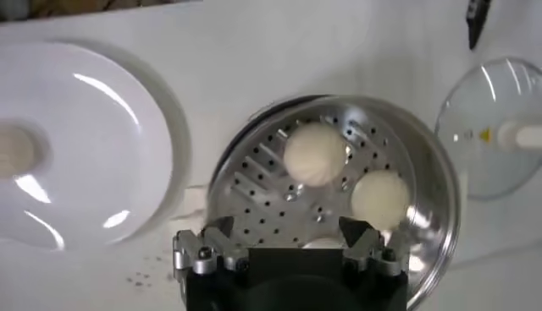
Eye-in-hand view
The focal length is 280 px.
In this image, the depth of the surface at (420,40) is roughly 511 mm.
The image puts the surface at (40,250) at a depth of 463 mm.
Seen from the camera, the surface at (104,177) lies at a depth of 455 mm.
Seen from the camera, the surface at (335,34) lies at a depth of 480 mm.
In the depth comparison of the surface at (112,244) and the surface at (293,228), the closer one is the surface at (293,228).
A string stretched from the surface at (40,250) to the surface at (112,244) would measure 112 mm.
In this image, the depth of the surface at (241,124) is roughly 482 mm.
